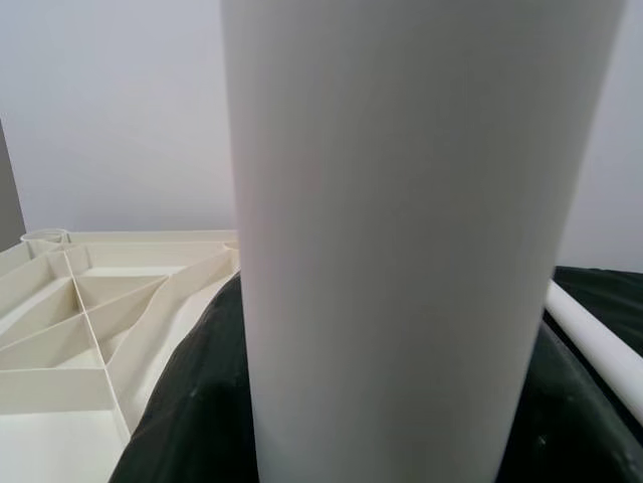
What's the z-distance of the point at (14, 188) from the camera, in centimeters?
Its depth is about 66.7 centimeters.
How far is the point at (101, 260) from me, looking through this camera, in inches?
About 20.7 inches.
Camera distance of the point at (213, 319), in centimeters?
It's 6.8 centimeters away.
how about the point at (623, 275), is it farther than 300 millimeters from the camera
Yes
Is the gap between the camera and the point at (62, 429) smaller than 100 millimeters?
No
